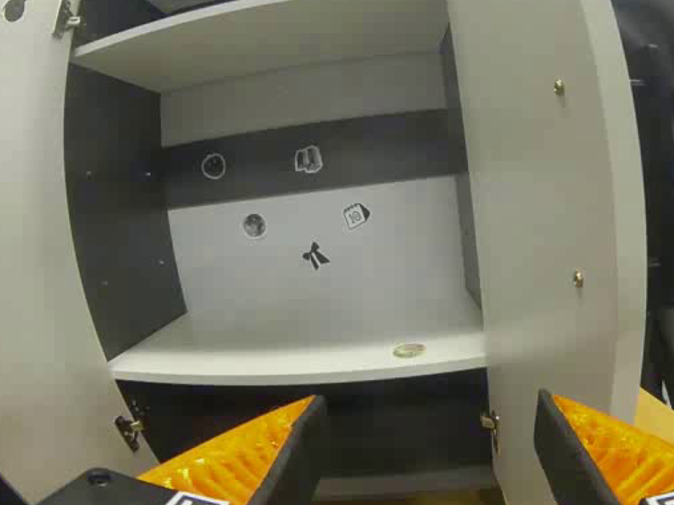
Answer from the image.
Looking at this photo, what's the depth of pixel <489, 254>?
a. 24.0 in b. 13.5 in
b.
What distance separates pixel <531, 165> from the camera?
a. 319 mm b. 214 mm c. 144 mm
b.
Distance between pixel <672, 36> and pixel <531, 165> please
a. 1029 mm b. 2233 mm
a.
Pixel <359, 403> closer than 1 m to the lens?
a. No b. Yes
b.
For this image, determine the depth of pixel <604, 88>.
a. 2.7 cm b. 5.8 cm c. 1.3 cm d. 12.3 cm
d.
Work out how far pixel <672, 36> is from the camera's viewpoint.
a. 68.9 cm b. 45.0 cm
a.
